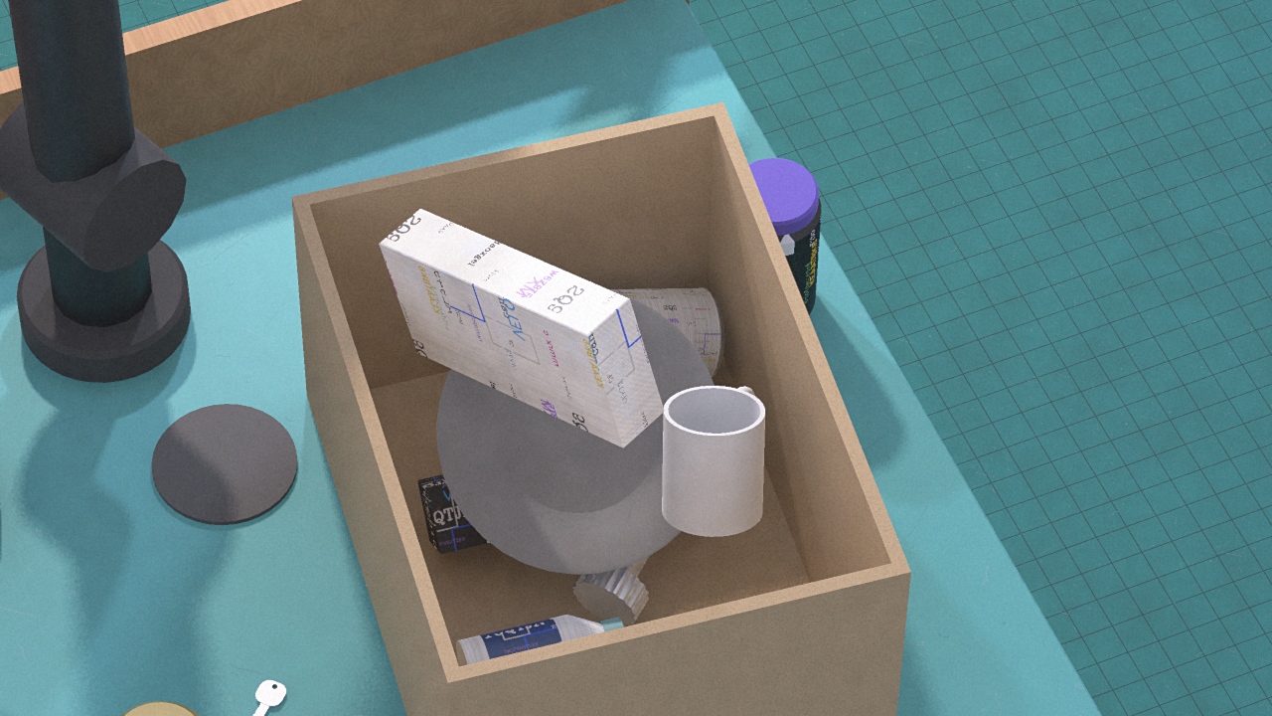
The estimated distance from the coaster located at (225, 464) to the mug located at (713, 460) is 0.39 metres.
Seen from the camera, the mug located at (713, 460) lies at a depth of 3.01 metres.
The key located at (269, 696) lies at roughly 3.10 metres from the camera.
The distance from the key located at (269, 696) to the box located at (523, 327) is 0.33 metres.
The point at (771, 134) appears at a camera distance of 4.38 metres.
